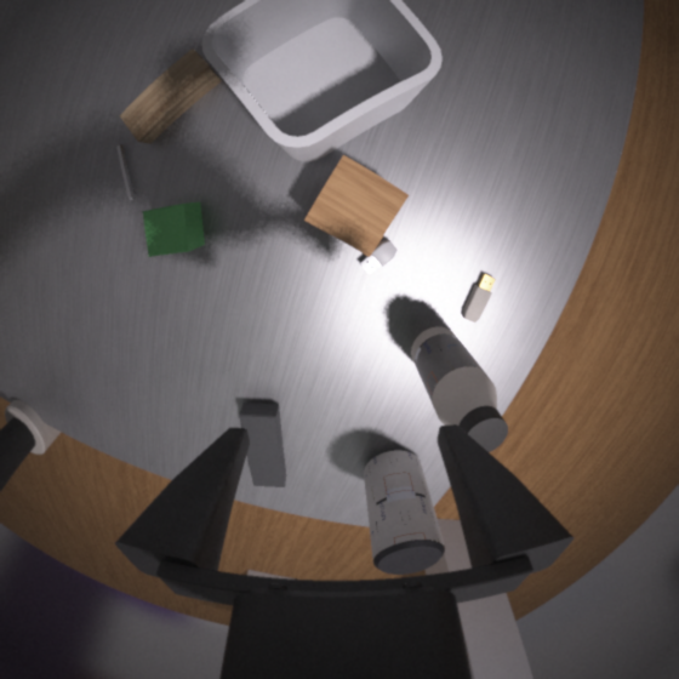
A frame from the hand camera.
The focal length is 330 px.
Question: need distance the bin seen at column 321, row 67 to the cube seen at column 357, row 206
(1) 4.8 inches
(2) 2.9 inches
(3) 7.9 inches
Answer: (1)

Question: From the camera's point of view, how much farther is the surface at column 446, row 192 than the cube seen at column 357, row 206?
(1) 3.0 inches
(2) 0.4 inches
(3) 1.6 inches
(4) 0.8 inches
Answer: (3)

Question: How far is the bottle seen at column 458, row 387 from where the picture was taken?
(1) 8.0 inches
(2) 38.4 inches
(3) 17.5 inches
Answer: (1)

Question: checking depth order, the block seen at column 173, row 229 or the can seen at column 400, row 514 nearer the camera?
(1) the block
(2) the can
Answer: (1)

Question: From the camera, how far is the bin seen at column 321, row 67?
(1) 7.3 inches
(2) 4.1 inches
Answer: (1)

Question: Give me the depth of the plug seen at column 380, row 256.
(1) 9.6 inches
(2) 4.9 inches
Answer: (1)

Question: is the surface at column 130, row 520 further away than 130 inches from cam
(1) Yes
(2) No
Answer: (2)

